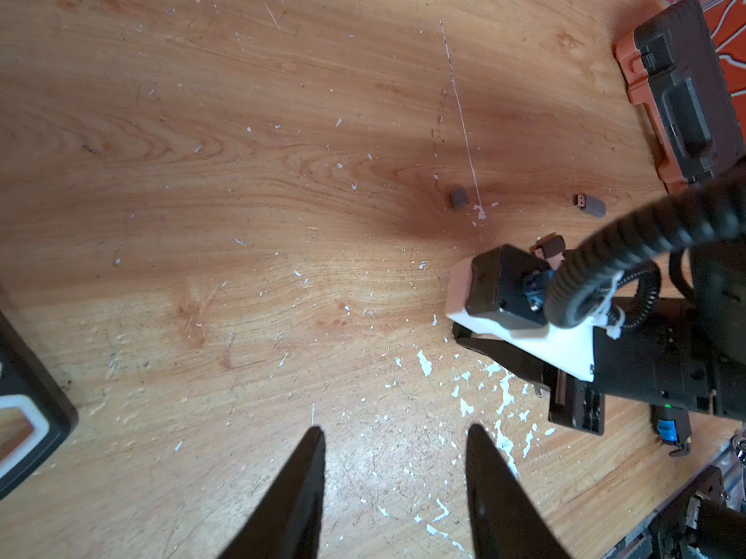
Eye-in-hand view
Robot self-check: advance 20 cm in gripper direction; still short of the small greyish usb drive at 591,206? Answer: yes
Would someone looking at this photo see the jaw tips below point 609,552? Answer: no
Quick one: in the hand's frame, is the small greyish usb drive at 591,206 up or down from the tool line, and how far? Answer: 3.9 cm down
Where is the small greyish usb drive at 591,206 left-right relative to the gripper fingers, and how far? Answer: 23.3 cm right
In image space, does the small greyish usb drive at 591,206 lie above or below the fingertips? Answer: above
